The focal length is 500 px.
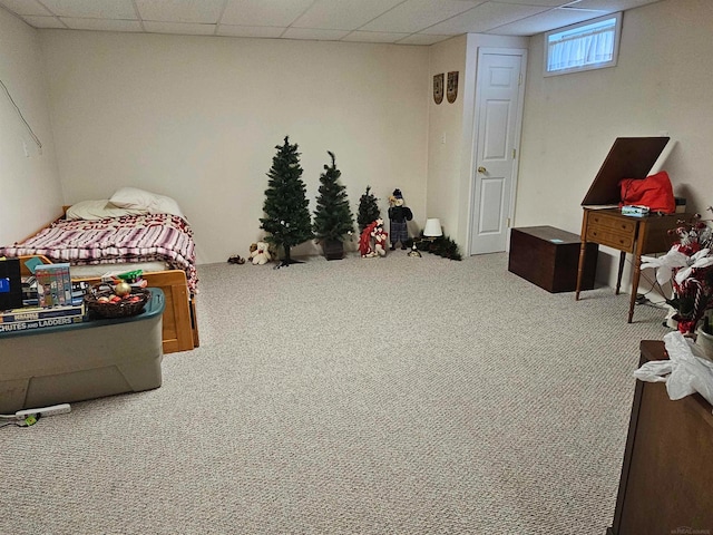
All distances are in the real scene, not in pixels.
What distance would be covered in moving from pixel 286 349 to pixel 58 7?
2.88m

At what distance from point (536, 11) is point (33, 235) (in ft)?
13.4

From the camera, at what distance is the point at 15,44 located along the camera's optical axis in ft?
12.0

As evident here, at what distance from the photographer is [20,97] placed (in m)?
3.69

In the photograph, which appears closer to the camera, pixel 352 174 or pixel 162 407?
pixel 162 407

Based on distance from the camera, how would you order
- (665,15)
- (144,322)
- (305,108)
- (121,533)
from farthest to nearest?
(305,108), (665,15), (144,322), (121,533)

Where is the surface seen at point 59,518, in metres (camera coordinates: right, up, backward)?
(-1.07, -0.90, -1.78)

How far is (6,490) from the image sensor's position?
192cm

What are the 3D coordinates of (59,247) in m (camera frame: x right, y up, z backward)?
(-1.83, 0.12, -3.06)

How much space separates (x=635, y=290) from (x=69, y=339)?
3.44m

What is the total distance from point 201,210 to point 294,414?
124 inches

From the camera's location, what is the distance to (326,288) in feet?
14.2

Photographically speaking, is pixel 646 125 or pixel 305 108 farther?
pixel 305 108

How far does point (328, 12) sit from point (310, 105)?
1415 millimetres

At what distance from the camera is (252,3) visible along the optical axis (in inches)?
135

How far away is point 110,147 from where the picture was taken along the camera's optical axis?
15.2ft

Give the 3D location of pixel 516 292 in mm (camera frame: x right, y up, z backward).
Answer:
(1326, -208, -4117)

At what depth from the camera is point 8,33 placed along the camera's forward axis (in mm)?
3535

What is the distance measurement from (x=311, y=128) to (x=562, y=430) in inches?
153

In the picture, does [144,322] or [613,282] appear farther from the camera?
[613,282]

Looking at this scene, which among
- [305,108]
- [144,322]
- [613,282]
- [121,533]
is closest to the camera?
[121,533]

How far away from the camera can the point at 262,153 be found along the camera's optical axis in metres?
5.07

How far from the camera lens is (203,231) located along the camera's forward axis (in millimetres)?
5074
